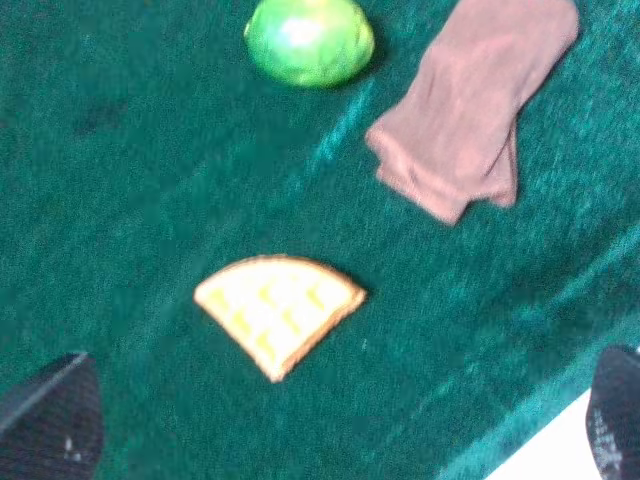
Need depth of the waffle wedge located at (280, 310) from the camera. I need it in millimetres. roughly 413 millimetres
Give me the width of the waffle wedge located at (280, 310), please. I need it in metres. roughly 0.078 metres
